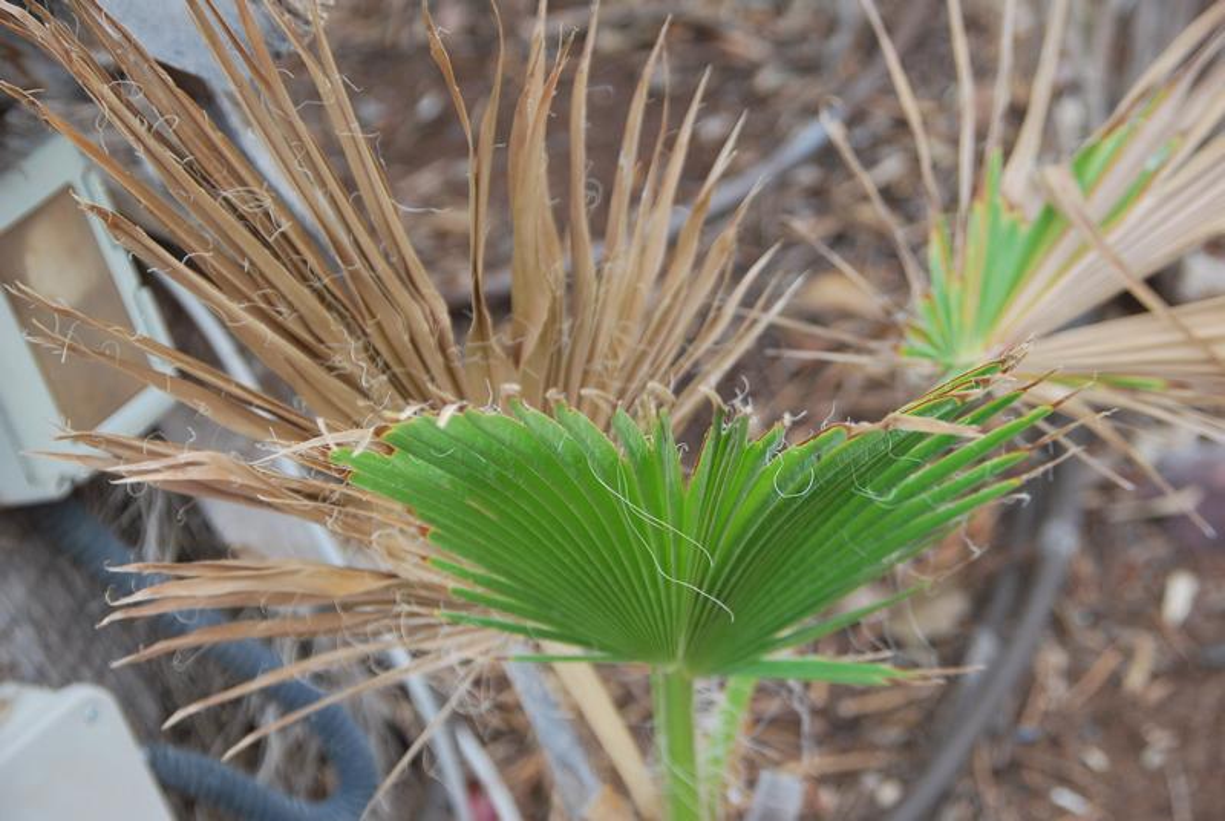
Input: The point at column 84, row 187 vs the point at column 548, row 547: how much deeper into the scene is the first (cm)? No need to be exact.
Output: 16 cm
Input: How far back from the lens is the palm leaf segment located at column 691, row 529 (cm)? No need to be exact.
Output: 99 cm
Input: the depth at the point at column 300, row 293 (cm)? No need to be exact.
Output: 103 cm
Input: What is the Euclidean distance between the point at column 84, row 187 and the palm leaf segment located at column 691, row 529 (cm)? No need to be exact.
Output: 46 cm
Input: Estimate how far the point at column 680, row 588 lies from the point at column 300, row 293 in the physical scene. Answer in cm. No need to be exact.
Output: 26 cm
